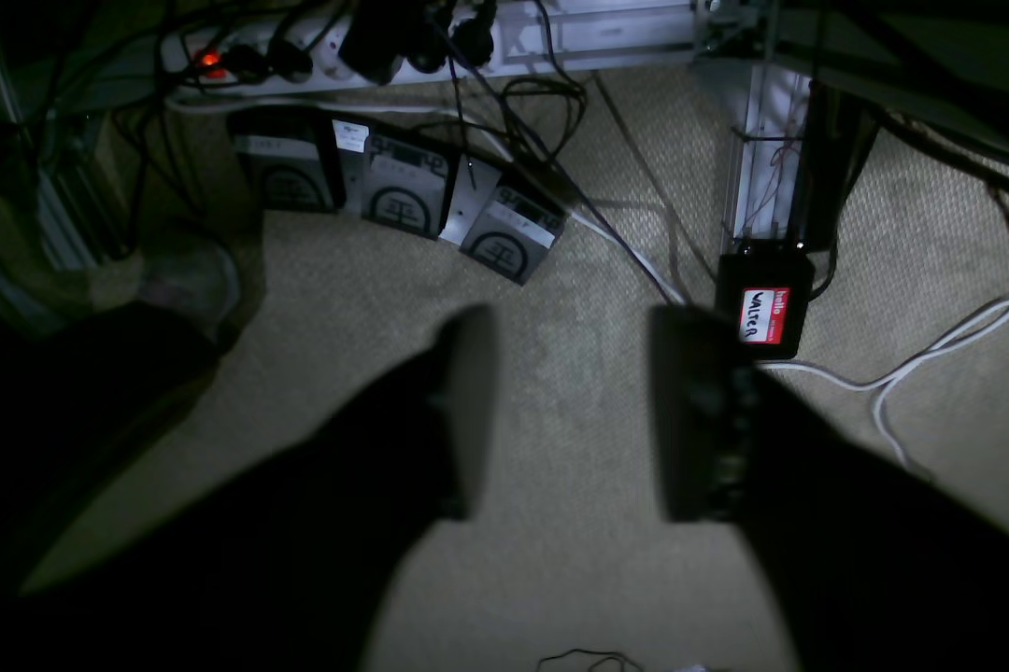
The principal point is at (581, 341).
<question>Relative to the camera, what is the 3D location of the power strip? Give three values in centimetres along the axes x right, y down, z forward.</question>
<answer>-21.6, -24.4, 43.4</answer>
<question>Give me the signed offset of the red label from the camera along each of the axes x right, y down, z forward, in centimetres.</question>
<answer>20.2, -3.1, 56.4</answer>
